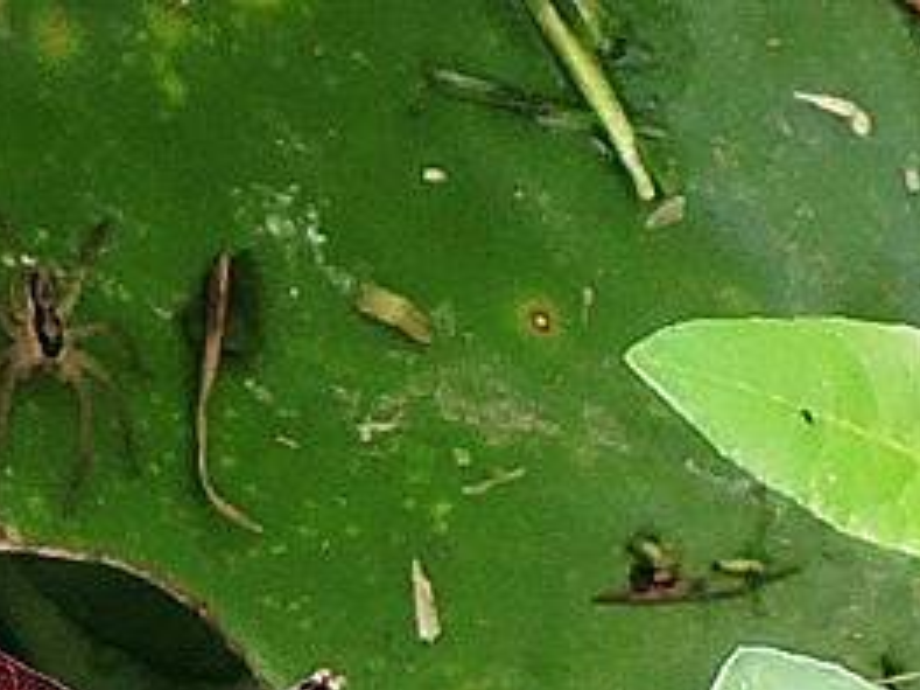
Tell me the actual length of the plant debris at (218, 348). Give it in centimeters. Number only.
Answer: 1.4
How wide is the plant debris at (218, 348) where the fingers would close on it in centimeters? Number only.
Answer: 0.2
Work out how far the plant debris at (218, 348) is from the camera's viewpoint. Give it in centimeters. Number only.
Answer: 24.8
